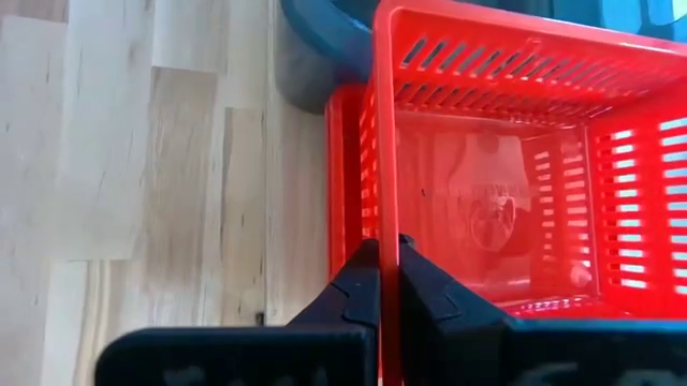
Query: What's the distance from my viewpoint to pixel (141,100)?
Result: Around 21.2 cm
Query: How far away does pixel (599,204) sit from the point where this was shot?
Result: Around 21.0 cm
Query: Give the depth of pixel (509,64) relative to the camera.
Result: Around 15.0 cm
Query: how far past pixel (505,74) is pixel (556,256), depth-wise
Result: Around 4.8 cm
